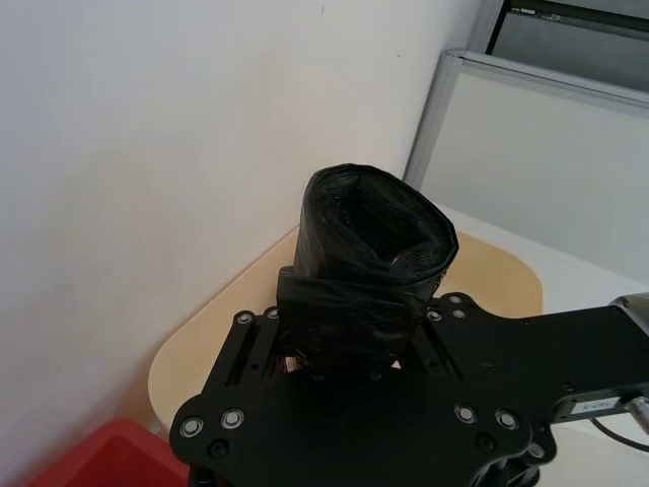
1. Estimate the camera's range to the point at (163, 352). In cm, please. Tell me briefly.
Somewhere near 26.2 cm.
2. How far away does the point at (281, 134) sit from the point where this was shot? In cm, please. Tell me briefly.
Close to 32.5 cm.
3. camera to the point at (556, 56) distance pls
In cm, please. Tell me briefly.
Approximately 77.9 cm.
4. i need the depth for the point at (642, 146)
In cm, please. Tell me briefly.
Depth: 64.5 cm.
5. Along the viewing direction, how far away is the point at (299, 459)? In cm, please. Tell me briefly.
Close to 10.4 cm.
